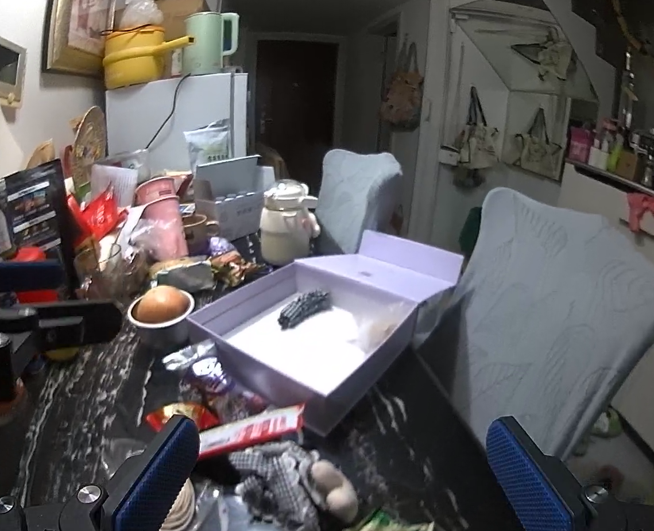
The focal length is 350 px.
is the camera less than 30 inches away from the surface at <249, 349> Yes
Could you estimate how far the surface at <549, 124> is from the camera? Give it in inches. Its depth is about 82.0 inches.
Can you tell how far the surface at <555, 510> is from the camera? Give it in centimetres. About 5.4 centimetres.
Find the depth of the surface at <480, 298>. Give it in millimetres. The surface at <480, 298> sits about 646 millimetres away.
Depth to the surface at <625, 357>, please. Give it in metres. It's 0.355 metres away.
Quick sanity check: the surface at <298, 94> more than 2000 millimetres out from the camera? Yes
